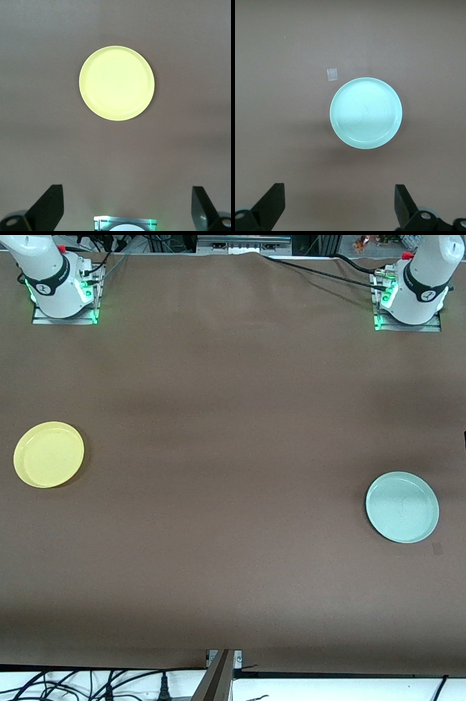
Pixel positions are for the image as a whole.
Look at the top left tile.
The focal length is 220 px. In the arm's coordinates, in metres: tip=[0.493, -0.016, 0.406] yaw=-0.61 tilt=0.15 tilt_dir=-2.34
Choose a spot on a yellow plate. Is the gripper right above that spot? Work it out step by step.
Yellow plate: pixel (117, 83)
Where the gripper would land: (142, 93)
Offset right in the picture ≈ -0.063 m
Offset up in the picture ≈ 0.026 m
Picture right, in the arm's axes = (cos(yaw), sin(yaw)) = (cos(-0.61), sin(-0.61)) = (0.820, -0.573)
Picture up, in the arm's axes = (-sin(yaw), cos(yaw)) = (0.573, 0.820)
Move = offset right × picture right + offset up × picture up = -0.063 × (0.820, -0.573) + 0.026 × (0.573, 0.820) = (-0.037, 0.057) m
Goal = tip + move = (0.493, -0.016) + (-0.037, 0.057) = (0.456, 0.041) m
Distance to move = √((-0.037)² + 0.057²) = 0.068 m
Lined up (within 0.02 m)? 0.068 ≥ 0.02, so no
